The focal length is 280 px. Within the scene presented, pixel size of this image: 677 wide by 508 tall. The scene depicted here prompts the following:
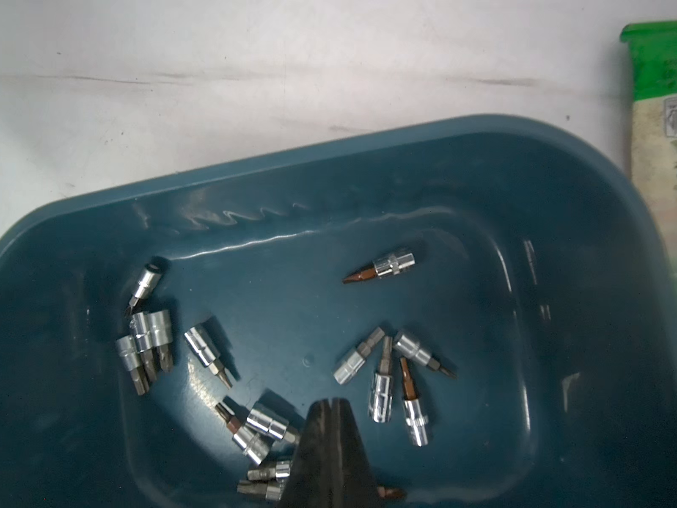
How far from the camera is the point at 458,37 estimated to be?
0.162 m

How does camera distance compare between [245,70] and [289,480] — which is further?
[245,70]

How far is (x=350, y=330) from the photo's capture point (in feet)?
0.510

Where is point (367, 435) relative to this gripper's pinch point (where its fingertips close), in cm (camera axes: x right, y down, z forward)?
(1.7, 3.9, 5.6)

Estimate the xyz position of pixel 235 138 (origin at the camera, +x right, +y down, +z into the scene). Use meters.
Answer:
(-0.063, -0.066, 0.173)

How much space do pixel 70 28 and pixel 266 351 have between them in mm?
244

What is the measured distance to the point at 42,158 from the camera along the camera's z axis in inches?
7.31

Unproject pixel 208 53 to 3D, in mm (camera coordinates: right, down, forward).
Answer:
(-83, -119, 179)

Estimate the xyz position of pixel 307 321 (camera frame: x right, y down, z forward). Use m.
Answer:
(-0.018, 0.035, 0.158)

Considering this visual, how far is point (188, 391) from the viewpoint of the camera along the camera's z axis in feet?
0.537

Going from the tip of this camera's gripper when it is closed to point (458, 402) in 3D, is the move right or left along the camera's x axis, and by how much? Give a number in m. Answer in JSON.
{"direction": "right", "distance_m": 0.063}

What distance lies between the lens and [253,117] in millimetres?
173

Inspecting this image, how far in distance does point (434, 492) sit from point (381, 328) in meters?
0.081

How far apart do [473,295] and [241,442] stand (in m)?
0.145

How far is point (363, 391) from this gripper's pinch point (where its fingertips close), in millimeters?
62

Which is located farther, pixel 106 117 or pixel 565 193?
pixel 106 117

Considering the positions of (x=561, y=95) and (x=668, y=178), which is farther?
(x=561, y=95)

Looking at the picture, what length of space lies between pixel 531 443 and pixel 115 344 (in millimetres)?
230

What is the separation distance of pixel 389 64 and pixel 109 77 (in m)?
0.183

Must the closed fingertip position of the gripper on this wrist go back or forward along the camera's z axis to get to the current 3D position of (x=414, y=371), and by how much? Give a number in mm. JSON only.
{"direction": "forward", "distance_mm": 55}

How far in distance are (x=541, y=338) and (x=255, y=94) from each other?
20.0 centimetres

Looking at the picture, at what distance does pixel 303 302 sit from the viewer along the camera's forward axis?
0.522 feet

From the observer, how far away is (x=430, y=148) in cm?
9.6

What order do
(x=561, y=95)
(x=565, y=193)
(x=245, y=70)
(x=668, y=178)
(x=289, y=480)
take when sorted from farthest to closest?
(x=245, y=70), (x=561, y=95), (x=668, y=178), (x=565, y=193), (x=289, y=480)

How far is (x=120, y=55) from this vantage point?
185 millimetres

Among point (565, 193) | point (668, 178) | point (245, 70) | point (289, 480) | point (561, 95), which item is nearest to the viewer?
point (289, 480)

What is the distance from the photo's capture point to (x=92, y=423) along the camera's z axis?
0.488 ft
